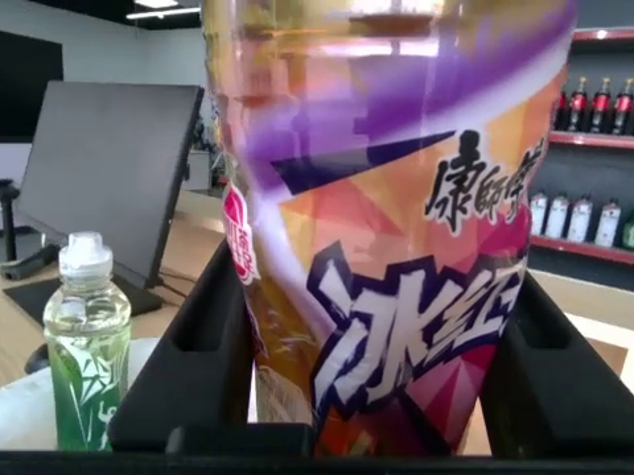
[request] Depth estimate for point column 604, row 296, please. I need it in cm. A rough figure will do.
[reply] Approx. 49cm
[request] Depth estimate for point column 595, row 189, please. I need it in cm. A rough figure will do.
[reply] Approx. 180cm
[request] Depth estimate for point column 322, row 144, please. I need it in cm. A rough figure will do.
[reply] Approx. 6cm
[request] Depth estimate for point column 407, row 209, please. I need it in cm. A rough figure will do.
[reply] Approx. 6cm
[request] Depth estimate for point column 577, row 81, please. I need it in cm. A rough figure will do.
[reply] Approx. 177cm
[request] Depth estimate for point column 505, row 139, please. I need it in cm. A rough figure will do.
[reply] Approx. 6cm
